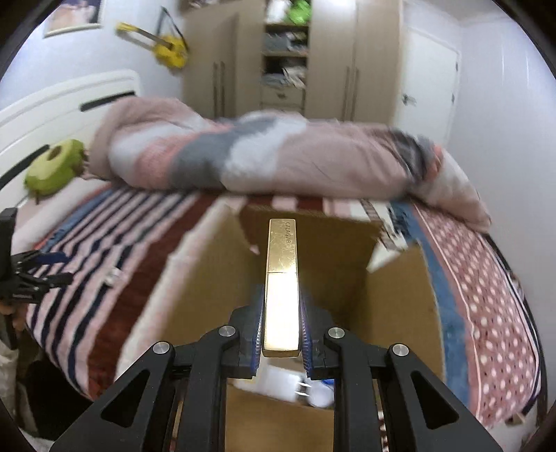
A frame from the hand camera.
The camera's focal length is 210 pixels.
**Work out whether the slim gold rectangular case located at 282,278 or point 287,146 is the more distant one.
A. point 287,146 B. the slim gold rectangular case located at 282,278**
A

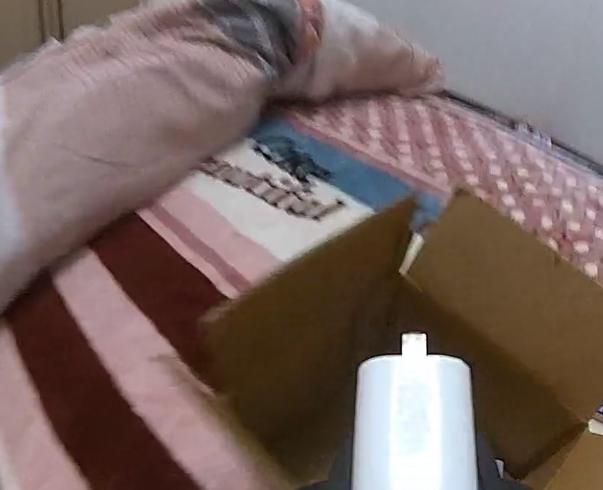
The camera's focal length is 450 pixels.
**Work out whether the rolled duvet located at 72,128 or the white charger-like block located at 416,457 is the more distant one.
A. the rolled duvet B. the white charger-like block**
A

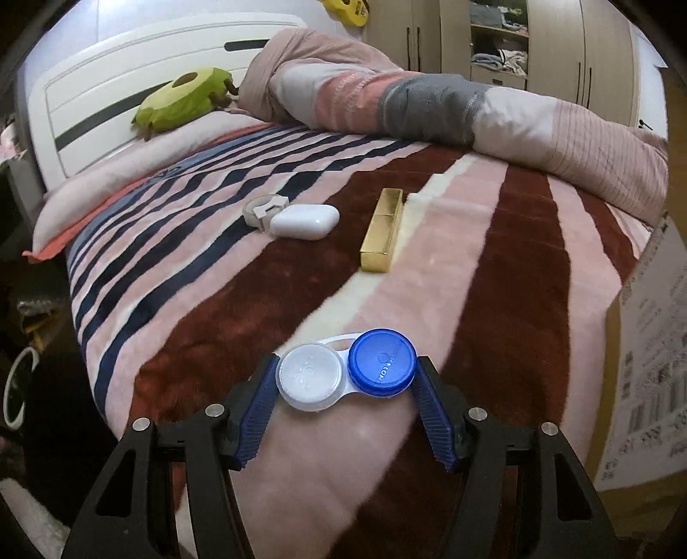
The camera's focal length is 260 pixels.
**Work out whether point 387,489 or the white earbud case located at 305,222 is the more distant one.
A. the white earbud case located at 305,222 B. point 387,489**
A

